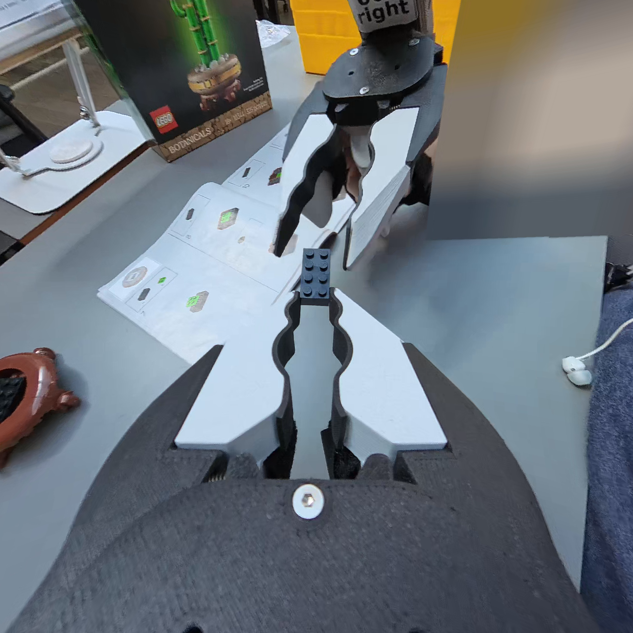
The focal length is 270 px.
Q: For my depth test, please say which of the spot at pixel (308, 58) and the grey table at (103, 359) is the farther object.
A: The spot at pixel (308, 58).
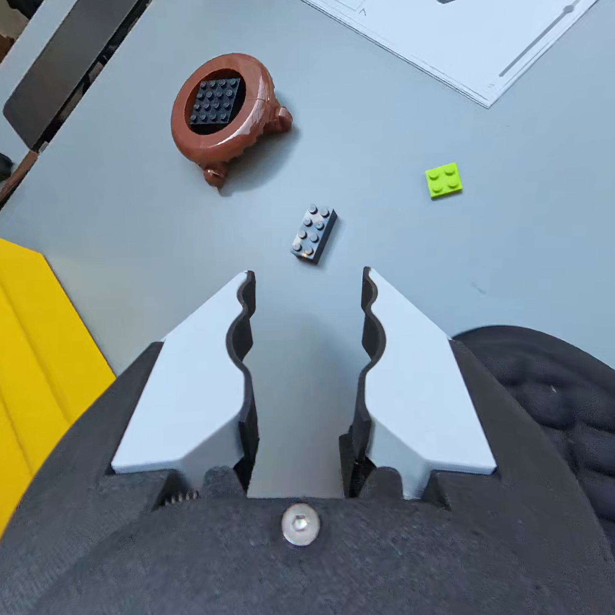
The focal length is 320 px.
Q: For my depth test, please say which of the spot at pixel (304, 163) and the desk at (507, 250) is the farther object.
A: The spot at pixel (304, 163).
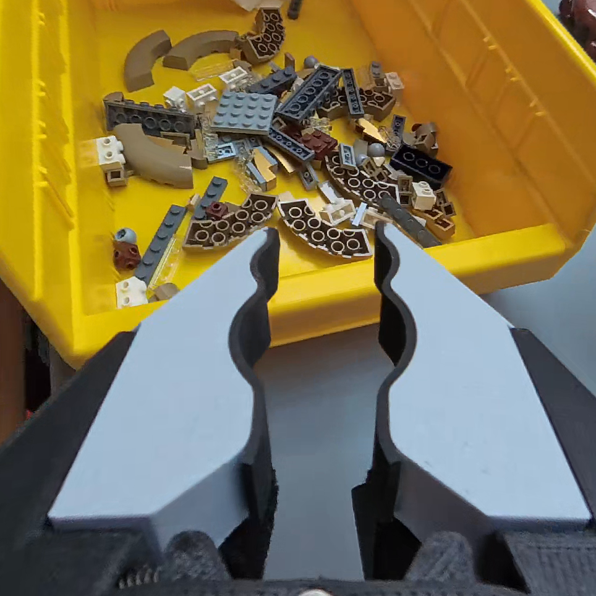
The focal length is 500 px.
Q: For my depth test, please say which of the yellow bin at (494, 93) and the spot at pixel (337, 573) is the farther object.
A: The yellow bin at (494, 93).
